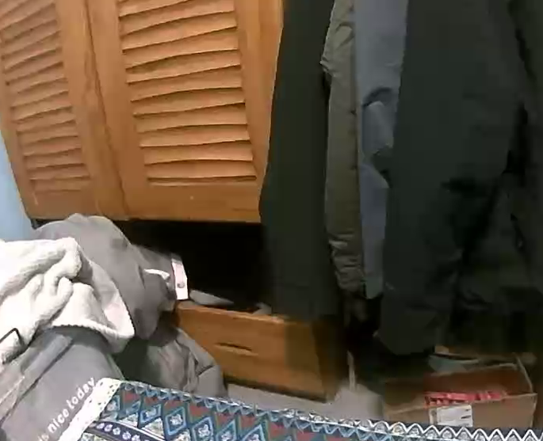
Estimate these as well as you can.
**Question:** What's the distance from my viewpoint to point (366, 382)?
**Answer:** 1.012 m

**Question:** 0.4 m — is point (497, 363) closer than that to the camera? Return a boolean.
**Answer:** false

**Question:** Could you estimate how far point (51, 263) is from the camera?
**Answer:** 0.615 m

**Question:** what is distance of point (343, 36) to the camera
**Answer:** 0.589 m

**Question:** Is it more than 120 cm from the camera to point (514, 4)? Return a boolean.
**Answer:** false

